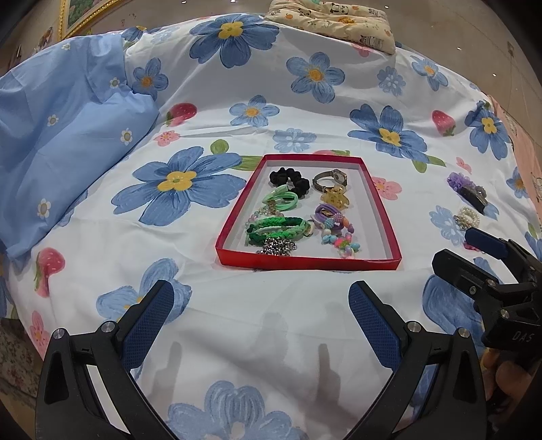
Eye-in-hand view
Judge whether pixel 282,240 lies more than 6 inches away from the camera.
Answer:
Yes.
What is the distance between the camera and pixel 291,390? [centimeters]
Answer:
In camera coordinates, pixel 291,390 has a depth of 11.3 centimeters.
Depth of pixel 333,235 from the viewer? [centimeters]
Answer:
The range from the camera to pixel 333,235 is 25.9 centimeters.
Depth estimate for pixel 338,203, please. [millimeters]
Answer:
In this image, the depth of pixel 338,203 is roughly 299 millimeters.
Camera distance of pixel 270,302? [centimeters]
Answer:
In this image, the depth of pixel 270,302 is roughly 15.9 centimeters.
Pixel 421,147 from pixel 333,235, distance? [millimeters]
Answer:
The distance from pixel 421,147 to pixel 333,235 is 534 millimeters.
